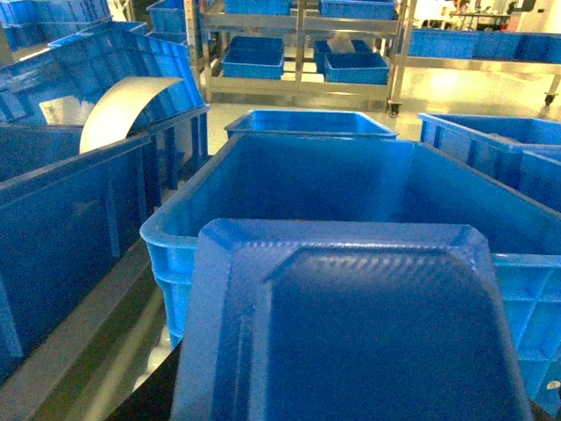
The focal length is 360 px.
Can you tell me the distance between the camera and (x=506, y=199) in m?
0.346

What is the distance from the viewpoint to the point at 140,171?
549 millimetres

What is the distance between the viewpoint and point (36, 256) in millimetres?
330

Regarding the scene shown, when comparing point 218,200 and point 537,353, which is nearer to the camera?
point 537,353

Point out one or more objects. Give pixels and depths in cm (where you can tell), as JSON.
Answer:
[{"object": "curved pale sheet", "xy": [124, 105], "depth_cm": 53.0}, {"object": "bright-blue crate", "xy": [167, 235]}]

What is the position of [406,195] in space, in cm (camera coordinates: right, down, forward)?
(20.2, -4.1, 60.5)

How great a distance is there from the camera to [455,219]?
17.40 inches

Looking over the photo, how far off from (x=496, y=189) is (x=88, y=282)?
1.559ft

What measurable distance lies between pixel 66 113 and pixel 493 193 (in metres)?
0.666

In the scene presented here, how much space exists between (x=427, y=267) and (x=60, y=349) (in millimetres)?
356

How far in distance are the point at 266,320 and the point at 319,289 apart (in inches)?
0.51

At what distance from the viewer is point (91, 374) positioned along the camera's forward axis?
1.086 feet

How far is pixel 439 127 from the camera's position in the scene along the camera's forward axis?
2.847ft

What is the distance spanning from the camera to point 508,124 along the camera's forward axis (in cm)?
100.4

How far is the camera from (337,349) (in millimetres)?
67

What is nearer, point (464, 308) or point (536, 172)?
point (464, 308)

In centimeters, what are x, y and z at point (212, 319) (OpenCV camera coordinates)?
(-1.6, 2.2, 7.6)

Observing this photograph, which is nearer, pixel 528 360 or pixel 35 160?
pixel 528 360
